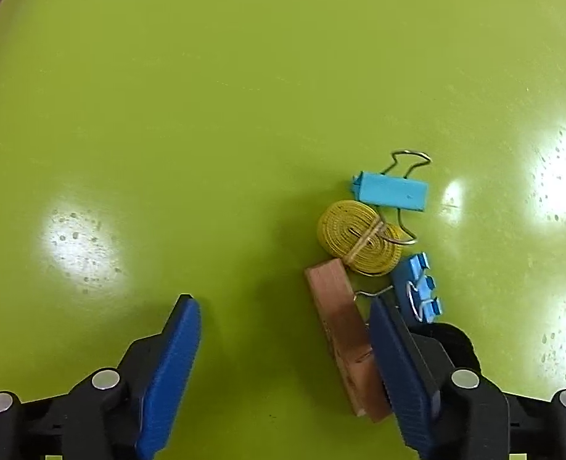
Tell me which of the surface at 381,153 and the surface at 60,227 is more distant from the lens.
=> The surface at 381,153.
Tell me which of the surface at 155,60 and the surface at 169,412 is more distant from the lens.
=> The surface at 155,60.
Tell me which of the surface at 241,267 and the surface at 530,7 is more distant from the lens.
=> The surface at 530,7.
